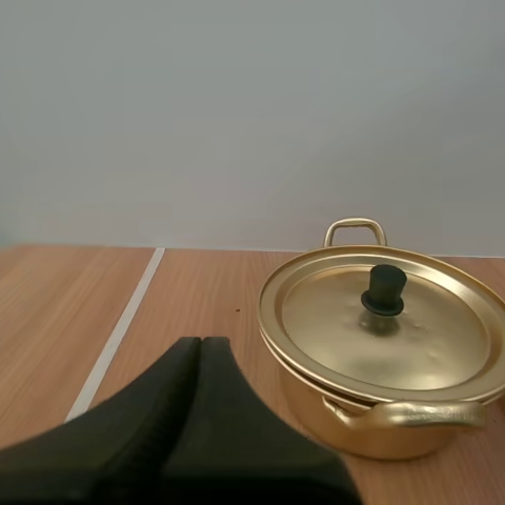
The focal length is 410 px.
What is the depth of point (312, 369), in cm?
22.8
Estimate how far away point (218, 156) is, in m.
0.439
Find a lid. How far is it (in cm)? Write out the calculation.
Position in the image: (411, 330)
Edges: (282, 266), (502, 391)
Apparent size = √((502 − 282)² + (391 − 266)²) = 253 px
Actual size ≈ 16.9 cm
Distance = focal length × actual size ÷ apparent size = 410 × 16.9 ÷ 253 = 27.4 cm
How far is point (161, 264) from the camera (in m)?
0.474
